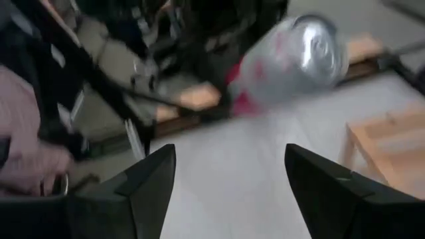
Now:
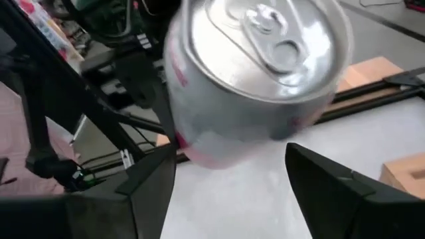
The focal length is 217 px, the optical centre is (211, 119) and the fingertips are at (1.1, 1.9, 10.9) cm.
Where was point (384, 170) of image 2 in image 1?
[347, 128]
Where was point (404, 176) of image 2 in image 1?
[360, 132]
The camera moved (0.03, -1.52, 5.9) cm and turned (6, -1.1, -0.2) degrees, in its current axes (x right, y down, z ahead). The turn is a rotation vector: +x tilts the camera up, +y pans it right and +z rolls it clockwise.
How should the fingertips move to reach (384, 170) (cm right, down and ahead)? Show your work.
Match in image 1: (347, 128)
Lens distortion: small
Corrected for the turn = (347, 128) rotated by (-6, 1.1, 0.2) degrees = (354, 152)
Disparity in x = 354 - 384 = -30 px
Pixels from centre = 354 - 211 = 143 px
Depth = (focal length * move right - pixels from centre * move ahead) / disparity = (217 * 0.03 - 143 * 5.9) / (-30) = (6.51 - 843.7) / (-30) = -837.19 / (-30) = 27.9 cm
Right of the camera ≈ 22.5 cm
Down from the camera ≈ 6.6 cm
Offset = (right, down, depth) - fingertips = (22.5, 6.6, 27.9) - (1.1, 1.9, 10.9) = (21.4, 4.7, 17.0) cm
Is that point where the fingertips would close? no
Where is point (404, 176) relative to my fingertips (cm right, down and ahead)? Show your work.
Match in image 1: (360, 132)
Lens distortion: small
Corrected for the turn = (360, 132) rotated by (-6, 1.1, 0.2) degrees = (368, 156)
Disparity in x = 368 - 404 = -36 px
Pixels from centre = 368 - 211 = 157 px
Depth = (focal length * move right - pixels from centre * move ahead) / disparity = (217 * 0.03 - 157 * 5.9) / (-36) = (6.51 - 926.3) / (-36) = -919.79 / (-36) = 25.5 cm
Right of the camera ≈ 23.0 cm
Down from the camera ≈ 6.7 cm
Offset = (right, down, depth) - fingertips = (23.0, 6.7, 25.5) - (1.1, 1.9, 10.9) = (21.9, 4.8, 14.6) cm
Is that point where the fingertips would close? no
